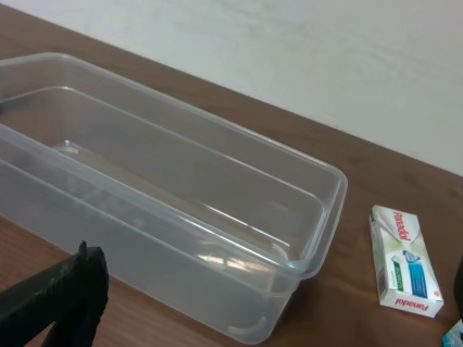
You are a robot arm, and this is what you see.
Determine the physical width of the white box at (405, 260). In inches, please. -> The width of the white box at (405, 260) is 2.1 inches.
How far from the camera would you say the white box at (405, 260) is (inches)? -> From the viewpoint of this photo, the white box at (405, 260) is 13.2 inches away.
